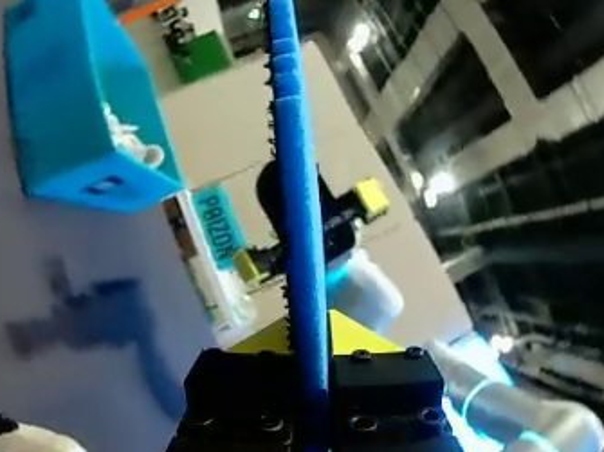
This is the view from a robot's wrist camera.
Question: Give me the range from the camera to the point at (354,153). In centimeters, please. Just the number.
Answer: 255.3

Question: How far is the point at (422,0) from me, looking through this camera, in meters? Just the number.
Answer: 5.849

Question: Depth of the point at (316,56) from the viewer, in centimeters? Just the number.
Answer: 275.4

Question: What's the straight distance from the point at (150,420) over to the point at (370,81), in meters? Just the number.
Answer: 8.464

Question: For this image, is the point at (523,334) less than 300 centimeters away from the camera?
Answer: no

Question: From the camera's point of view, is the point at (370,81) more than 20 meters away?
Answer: no

